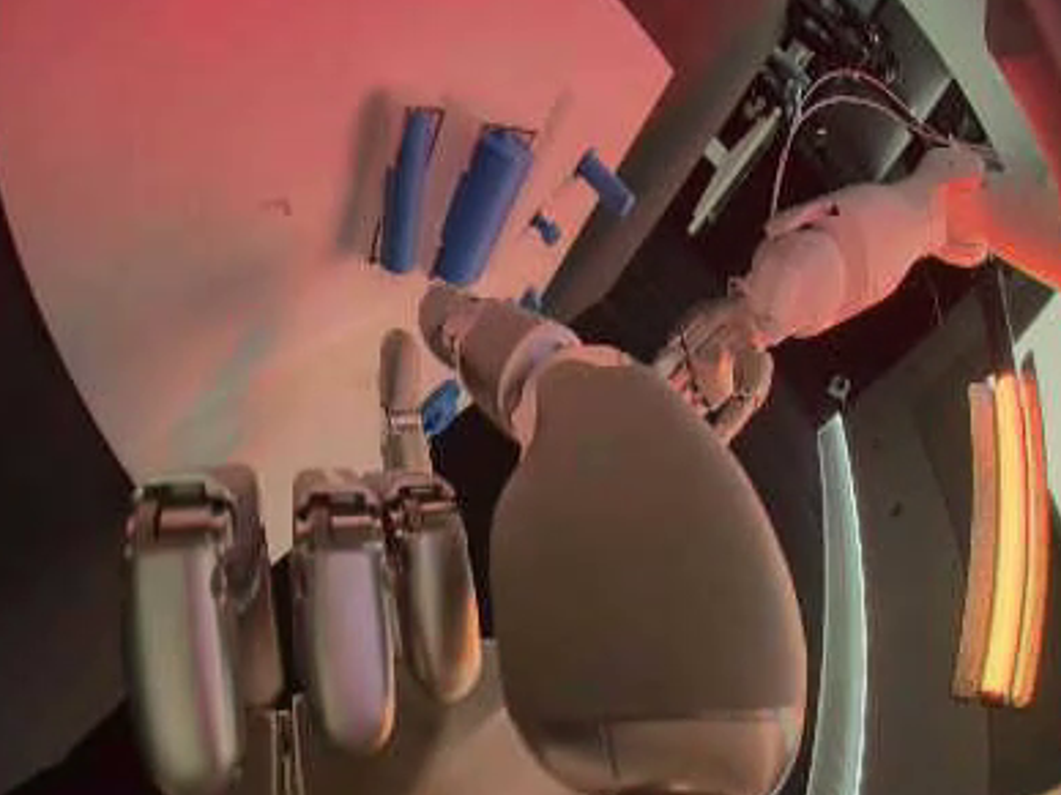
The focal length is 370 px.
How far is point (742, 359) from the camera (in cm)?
31.9
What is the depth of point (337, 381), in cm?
19.9
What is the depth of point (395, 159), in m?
0.113
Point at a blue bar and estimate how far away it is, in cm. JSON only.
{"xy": [501, 162], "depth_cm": 12.7}
